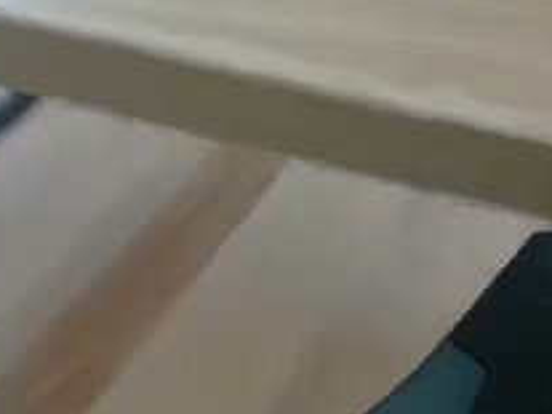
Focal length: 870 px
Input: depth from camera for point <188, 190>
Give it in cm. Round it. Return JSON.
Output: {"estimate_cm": 32}
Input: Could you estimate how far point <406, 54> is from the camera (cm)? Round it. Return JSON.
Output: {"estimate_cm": 11}
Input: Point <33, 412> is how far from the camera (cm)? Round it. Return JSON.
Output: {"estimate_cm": 26}
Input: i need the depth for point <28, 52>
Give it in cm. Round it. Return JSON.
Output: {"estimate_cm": 12}
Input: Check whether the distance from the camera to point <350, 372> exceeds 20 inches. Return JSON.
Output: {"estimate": false}
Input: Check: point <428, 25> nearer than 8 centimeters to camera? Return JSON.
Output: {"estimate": false}
